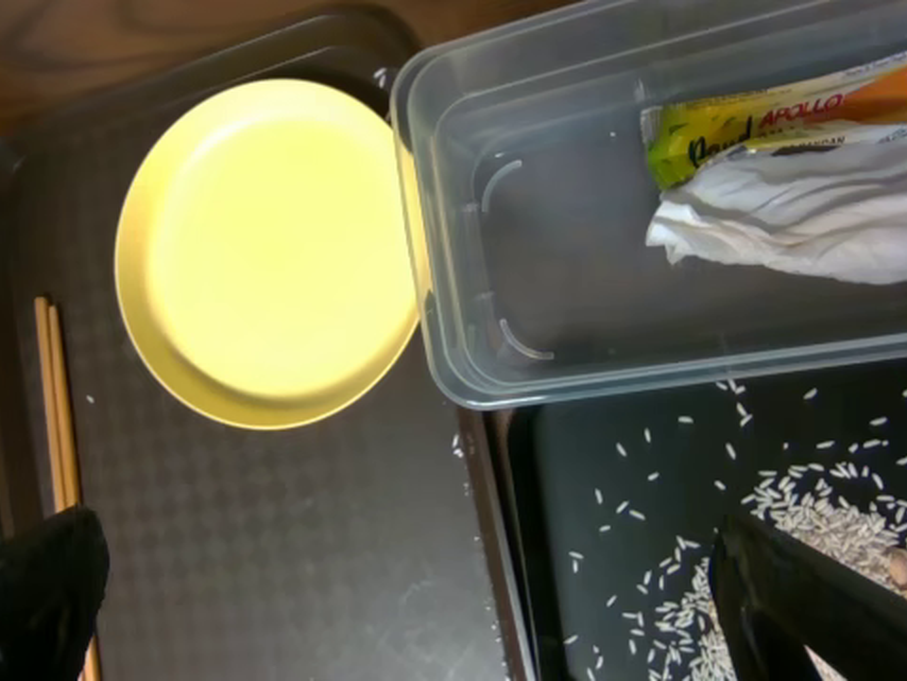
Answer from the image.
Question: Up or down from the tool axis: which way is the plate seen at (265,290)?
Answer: Down

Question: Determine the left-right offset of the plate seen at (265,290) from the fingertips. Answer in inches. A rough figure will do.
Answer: Left: 3 inches

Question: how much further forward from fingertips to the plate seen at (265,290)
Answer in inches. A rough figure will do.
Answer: 10 inches

